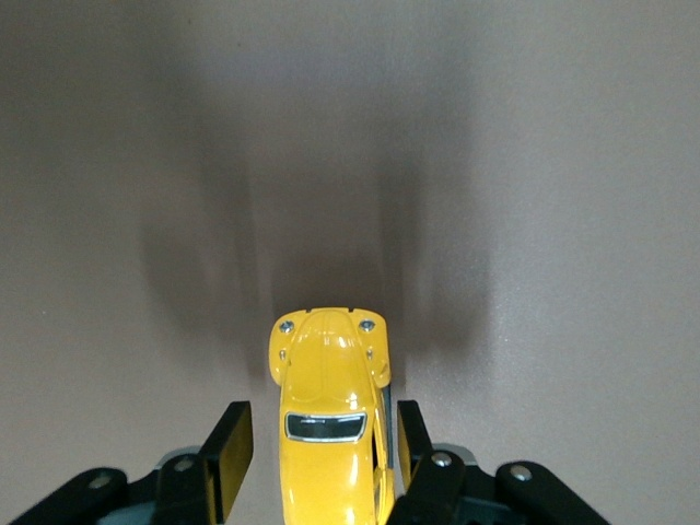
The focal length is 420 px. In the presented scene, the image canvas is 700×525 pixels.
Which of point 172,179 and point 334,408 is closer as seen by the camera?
point 334,408

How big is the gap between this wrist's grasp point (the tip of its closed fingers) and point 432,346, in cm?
5.4

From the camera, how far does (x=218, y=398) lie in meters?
0.19

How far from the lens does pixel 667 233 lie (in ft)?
0.54

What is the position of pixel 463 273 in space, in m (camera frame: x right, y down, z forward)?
(0.045, 0.004, 0.174)

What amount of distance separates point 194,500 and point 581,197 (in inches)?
6.48

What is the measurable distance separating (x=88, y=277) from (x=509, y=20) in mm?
206

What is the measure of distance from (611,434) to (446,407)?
0.07 meters

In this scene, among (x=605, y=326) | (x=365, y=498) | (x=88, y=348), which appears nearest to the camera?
(x=365, y=498)

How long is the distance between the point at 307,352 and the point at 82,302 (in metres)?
0.12

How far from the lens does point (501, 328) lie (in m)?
0.18

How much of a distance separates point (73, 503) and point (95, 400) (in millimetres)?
117

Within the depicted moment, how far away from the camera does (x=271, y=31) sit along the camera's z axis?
0.550 ft

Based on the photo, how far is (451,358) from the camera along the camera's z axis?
0.18 m

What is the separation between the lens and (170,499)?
0.10 metres

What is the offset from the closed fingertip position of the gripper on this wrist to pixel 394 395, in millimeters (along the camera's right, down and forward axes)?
(29, -3, 20)

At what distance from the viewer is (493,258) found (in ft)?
0.56

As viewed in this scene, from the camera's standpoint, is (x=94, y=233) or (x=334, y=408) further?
(x=94, y=233)

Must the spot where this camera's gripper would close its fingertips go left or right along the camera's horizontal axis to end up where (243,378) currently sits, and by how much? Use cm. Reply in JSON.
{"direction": "left", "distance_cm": 3.8}

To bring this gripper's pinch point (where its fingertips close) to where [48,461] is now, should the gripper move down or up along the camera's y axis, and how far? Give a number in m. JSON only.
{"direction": "down", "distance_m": 0.037}

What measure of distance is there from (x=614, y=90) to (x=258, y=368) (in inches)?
7.19

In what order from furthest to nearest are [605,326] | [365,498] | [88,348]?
[88,348]
[605,326]
[365,498]

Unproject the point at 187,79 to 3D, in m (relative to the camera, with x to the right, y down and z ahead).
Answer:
(-0.068, -0.076, 0.173)

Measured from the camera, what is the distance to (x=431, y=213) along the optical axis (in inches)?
6.76

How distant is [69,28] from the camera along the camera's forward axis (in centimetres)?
17.5

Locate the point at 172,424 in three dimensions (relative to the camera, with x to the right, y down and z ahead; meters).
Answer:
(-0.084, 0.075, 0.196)

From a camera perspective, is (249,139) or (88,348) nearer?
(249,139)
